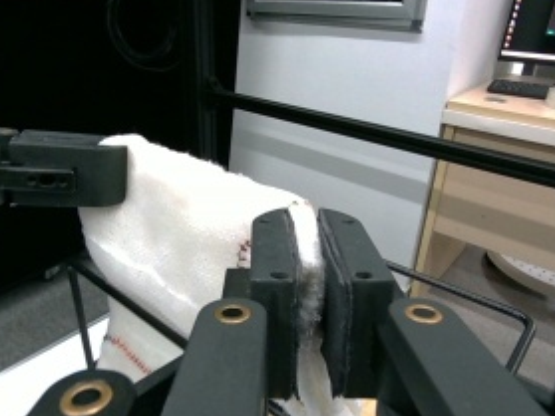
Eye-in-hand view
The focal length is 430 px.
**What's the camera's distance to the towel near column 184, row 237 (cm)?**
14.1 cm.

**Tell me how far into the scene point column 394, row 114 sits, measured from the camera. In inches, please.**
51.8 in.

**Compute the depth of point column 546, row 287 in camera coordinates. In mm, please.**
1547 mm.

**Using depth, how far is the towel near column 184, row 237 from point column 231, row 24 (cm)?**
127.6 cm.

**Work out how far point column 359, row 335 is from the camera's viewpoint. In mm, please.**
79 mm.

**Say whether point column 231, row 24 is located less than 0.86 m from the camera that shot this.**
No.

